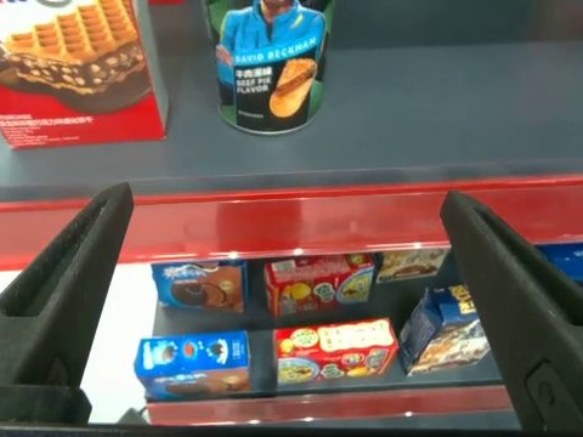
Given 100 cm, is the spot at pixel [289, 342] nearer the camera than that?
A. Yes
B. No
A
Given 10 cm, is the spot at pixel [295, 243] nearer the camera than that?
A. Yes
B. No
B
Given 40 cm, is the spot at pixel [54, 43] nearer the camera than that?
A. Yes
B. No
A
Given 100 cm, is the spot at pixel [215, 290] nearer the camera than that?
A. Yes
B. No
A
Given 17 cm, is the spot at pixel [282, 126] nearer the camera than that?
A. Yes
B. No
B
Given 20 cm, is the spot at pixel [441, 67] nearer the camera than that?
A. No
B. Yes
A
